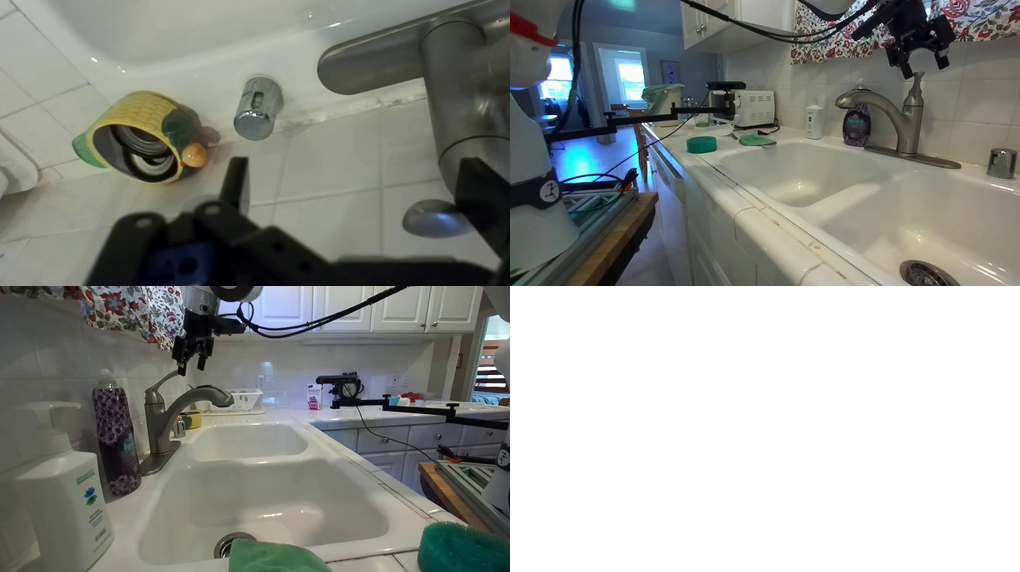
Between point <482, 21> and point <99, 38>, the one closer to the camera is point <482, 21>.
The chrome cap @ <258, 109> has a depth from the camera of 388 mm.
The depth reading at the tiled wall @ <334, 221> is 343 mm.
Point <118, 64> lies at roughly 475 mm from the camera.
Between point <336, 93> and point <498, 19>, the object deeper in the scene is point <336, 93>.
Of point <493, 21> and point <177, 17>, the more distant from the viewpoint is point <177, 17>.
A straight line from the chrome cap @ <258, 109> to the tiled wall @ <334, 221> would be 133 mm long.
